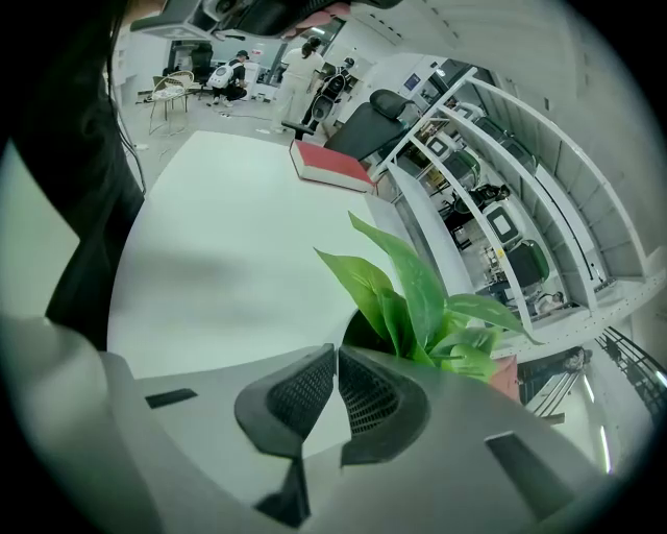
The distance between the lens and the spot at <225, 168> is 31 cm.
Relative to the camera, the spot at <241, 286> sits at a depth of 23 cm.
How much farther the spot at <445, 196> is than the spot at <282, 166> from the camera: 420 cm.
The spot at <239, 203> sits 29 cm from the camera.
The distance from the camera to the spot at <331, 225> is 40 cm.
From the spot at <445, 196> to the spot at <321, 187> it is 614 cm.
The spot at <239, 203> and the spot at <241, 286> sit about 18 cm from each other.
